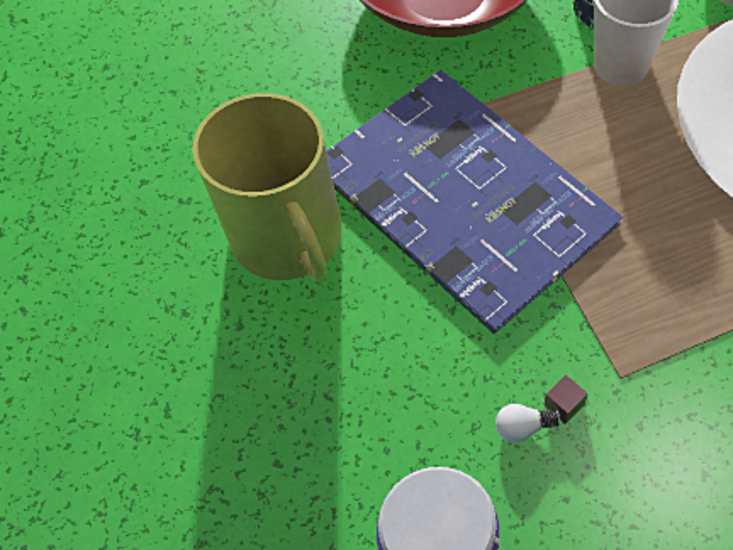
[INFO] camera depth of the surface at <497, 204>: 731 mm.
[INFO] point-to-point distance the surface at <626, 252>–the surface at <497, 204>: 108 mm.
[INFO] the surface at <61, 252> depth estimate: 758 mm.
[INFO] the surface at <245, 150> depth from viewpoint: 719 mm.
[INFO] direct distance the surface at <693, 53>–the surface at <701, 165>: 120 mm.
[INFO] point-to-point distance the surface at <260, 224>–the surface at <245, 150>: 82 mm.
[INFO] the surface at <701, 165> camera range: 726 mm.
